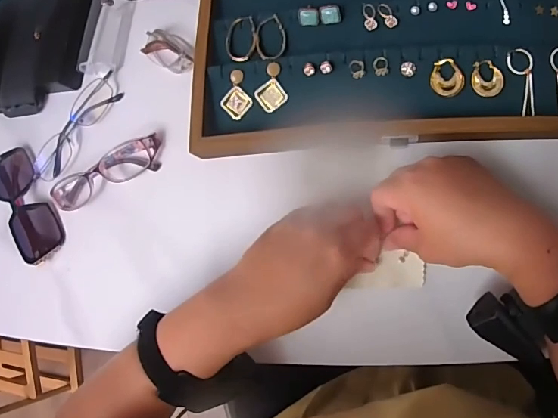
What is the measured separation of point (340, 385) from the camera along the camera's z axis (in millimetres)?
454

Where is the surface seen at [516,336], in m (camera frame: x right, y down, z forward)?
(0.171, 0.094, 0.298)

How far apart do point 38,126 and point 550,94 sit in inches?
21.16

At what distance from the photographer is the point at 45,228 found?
46.5 cm

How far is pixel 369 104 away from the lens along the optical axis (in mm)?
375

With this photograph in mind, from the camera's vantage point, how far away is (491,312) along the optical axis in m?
0.305

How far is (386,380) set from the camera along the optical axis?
430 millimetres

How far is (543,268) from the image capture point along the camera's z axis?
0.258 metres

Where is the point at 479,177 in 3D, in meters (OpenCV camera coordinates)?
(0.132, -0.022, 0.289)

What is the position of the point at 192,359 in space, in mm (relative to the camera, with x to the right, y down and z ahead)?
(-62, 101, 303)

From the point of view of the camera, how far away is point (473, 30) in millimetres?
350

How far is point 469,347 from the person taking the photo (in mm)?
346

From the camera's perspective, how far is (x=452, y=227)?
0.280 meters
